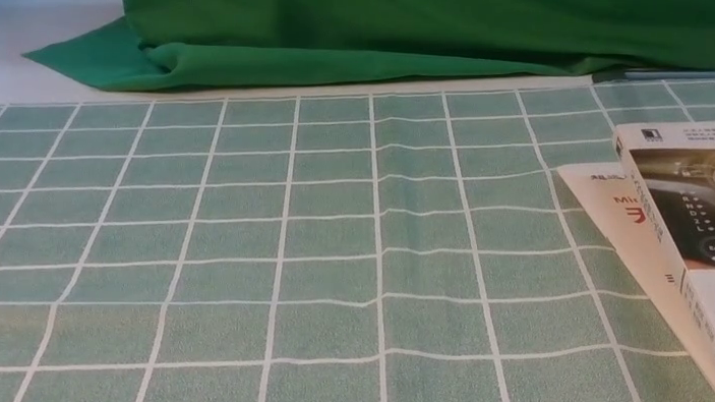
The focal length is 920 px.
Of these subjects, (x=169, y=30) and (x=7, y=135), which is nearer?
(x=7, y=135)

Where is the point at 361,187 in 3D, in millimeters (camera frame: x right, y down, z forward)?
(2, -7, 469)

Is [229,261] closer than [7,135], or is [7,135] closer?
[229,261]

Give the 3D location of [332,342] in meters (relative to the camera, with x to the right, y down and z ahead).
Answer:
(-0.010, 0.056, 0.361)

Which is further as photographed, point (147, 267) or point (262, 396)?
point (147, 267)

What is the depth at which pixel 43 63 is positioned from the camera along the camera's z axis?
2.019 ft

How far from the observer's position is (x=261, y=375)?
0.345 meters

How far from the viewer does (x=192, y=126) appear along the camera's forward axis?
21.01 inches

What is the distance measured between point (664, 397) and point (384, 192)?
18.4cm

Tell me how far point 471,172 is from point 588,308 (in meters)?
0.127

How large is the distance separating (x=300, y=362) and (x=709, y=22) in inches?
15.24

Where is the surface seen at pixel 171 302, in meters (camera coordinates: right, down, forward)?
(-0.079, 0.043, 0.387)

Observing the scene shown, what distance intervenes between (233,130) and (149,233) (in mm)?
113

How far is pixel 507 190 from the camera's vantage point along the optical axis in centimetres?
46.5

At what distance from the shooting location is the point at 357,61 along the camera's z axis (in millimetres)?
588

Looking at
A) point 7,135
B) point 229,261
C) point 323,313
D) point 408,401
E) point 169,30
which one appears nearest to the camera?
point 408,401

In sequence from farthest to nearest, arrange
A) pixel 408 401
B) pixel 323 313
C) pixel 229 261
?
pixel 229 261, pixel 323 313, pixel 408 401

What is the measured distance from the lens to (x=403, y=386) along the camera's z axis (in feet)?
1.107

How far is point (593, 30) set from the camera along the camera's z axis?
59.6 cm

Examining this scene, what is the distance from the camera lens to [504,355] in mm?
351

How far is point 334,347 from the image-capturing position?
35.9 centimetres

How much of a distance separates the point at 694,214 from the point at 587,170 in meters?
0.109

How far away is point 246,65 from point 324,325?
254 mm
